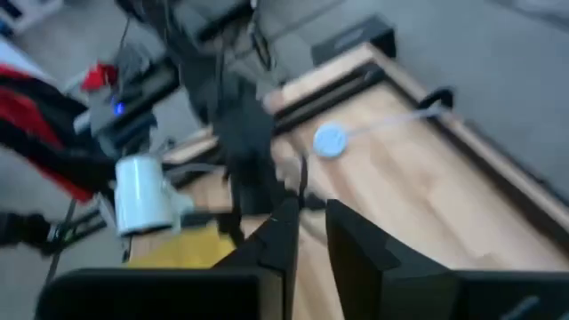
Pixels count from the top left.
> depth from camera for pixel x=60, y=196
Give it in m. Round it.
About 2.54m.
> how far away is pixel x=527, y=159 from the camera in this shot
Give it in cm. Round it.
About 133cm.
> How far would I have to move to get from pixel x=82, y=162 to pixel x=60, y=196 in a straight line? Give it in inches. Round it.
About 98in.
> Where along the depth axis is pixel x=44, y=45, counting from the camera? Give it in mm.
About 4595mm.
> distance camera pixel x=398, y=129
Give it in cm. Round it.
About 61cm.
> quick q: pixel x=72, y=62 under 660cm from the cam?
Yep.
